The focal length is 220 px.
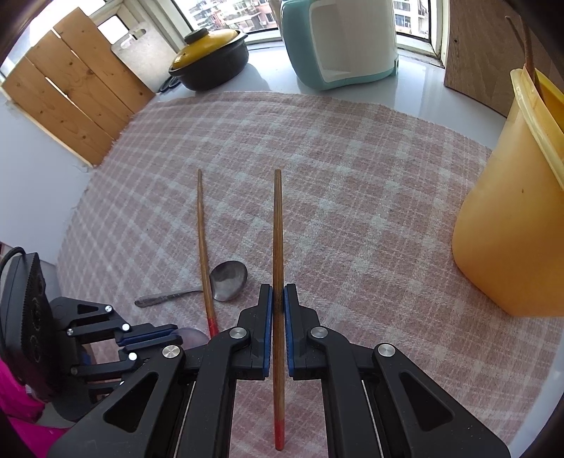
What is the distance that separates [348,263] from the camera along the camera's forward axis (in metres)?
0.162

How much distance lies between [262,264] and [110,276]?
0.245 metres

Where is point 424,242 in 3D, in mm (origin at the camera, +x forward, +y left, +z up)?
(147, -118, -7)

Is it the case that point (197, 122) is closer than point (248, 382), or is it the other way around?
point (248, 382)

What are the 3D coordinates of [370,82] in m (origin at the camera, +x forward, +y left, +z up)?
(0.226, -0.128, 0.210)

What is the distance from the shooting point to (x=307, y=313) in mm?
94

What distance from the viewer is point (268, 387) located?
144 mm

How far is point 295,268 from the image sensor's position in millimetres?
173

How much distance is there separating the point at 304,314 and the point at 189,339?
143 mm

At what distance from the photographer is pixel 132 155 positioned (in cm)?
34.2

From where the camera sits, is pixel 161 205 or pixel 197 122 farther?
pixel 197 122

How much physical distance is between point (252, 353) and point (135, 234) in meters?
0.263

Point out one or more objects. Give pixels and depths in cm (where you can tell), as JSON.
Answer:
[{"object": "chopstick", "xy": [203, 246], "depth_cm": 20.5}, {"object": "yellow tub", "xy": [511, 225]}, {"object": "red-tipped wooden chopsticks", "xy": [278, 225]}, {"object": "yellow lid", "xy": [206, 45]}, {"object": "spoon", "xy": [226, 278], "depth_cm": 18.4}]

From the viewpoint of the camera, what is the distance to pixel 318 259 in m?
0.170

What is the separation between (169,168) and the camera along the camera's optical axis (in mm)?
274

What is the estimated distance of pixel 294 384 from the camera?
0.458 ft

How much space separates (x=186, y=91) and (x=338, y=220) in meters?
0.447

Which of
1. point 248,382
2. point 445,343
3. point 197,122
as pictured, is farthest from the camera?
point 197,122
